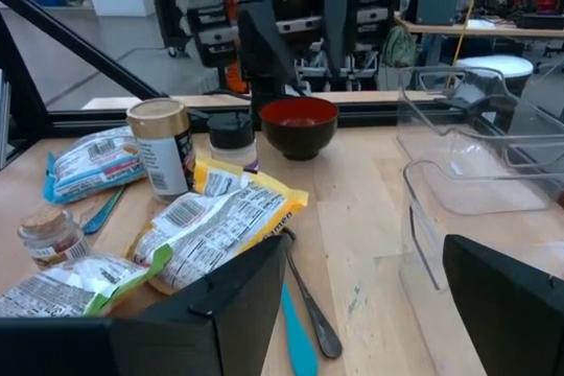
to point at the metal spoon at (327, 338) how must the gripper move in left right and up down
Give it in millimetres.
14mm to the left; 144mm down
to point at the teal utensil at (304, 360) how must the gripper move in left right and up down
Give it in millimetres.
30mm to the left; 148mm down
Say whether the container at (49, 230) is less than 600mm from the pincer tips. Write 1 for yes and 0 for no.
1
